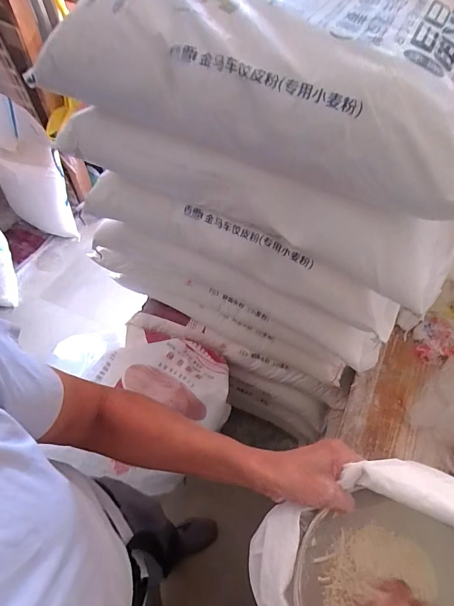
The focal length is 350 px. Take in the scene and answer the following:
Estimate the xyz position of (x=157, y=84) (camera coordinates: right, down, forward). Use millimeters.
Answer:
(-102, -329, 577)

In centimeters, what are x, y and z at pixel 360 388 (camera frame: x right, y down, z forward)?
(35.0, 22.4, 87.4)

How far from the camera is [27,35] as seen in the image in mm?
1419

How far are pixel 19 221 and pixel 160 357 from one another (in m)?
1.434

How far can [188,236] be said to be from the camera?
0.785 meters

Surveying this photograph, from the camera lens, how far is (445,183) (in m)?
0.420

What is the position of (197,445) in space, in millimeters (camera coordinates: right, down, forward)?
(-34, 174, 425)

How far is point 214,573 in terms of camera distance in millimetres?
1231

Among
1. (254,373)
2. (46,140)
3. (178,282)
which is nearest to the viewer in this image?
(178,282)

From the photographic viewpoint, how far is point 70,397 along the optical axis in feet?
1.442

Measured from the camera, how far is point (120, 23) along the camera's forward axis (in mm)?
543

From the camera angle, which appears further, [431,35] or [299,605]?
[431,35]

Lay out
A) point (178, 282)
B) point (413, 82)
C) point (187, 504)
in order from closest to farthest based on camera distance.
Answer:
point (413, 82) → point (178, 282) → point (187, 504)

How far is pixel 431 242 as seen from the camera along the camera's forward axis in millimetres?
498

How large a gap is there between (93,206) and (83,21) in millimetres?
339

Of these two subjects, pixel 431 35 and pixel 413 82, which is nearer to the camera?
pixel 413 82

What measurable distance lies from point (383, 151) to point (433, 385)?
66.8 centimetres

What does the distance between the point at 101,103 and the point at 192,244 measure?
29.1 cm

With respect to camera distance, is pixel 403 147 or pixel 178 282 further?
pixel 178 282

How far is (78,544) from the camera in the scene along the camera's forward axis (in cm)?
31.1

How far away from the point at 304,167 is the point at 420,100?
0.532ft

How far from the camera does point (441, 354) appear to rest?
36.05 inches

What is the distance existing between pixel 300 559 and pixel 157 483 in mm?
818
